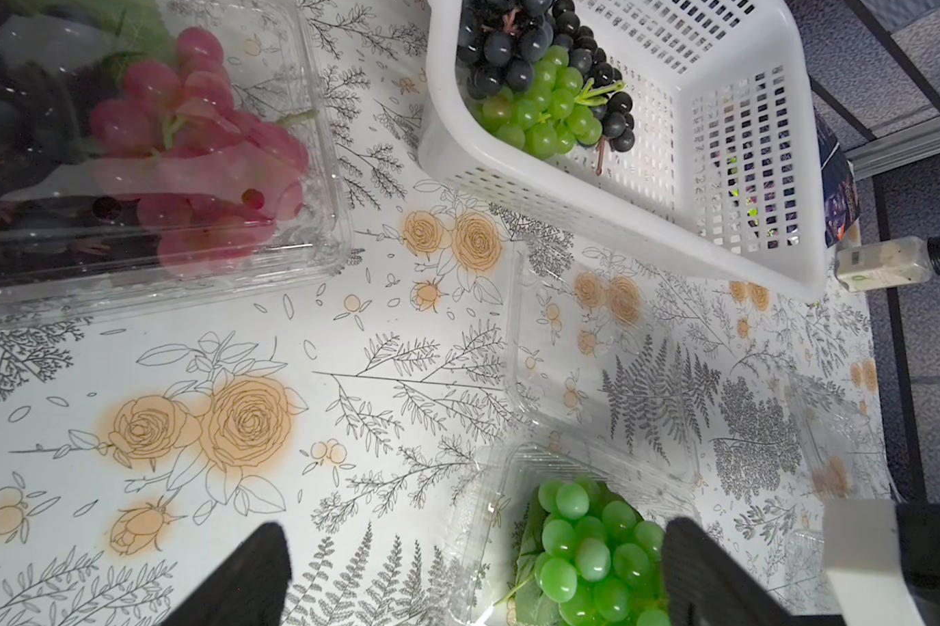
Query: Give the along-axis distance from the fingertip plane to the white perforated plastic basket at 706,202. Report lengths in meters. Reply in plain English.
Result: Projected onto the approach axis, the distance from the fingertips to the white perforated plastic basket at 706,202 comes to 0.349 m.
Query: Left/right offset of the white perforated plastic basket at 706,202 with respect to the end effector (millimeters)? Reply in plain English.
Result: In the left-right direction, the white perforated plastic basket at 706,202 is displaced from the claw by 220 mm to the right.
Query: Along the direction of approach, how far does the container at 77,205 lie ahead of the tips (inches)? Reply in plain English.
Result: Only counting the approach direction, the container at 77,205 is forward of the fingertip plane by 3.8 in.
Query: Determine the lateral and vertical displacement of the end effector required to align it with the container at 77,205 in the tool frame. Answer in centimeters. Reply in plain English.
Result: The sideways and vertical offset from the gripper's axis to the container at 77,205 is 14.1 cm to the left and 3.5 cm up.
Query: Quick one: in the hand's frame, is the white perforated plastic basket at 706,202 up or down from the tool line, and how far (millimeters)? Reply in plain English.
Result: In the gripper's own frame, the vertical correction needed to align with the white perforated plastic basket at 706,202 is 47 mm down.
